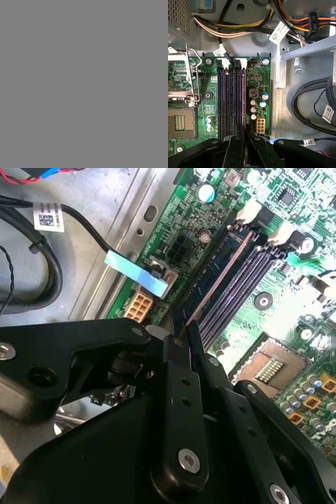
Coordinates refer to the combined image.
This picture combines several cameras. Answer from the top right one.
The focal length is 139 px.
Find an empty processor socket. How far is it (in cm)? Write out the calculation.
Position in the image: (181, 122)
Endpoints: (179, 108), (179, 138)
Span in pixels = 138 - 108 = 30 px
Real span: about 4.0 cm
Distance from the camera = focal length * real span / span in pixels = 139 * 4.0 / 30 = 18.5 cm
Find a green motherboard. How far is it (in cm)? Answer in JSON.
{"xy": [207, 80], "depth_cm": 17.6}
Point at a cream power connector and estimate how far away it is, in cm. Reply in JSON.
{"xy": [260, 124], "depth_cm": 17.0}
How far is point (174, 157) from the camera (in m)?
0.083
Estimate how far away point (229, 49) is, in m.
0.182
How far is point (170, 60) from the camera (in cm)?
17.3
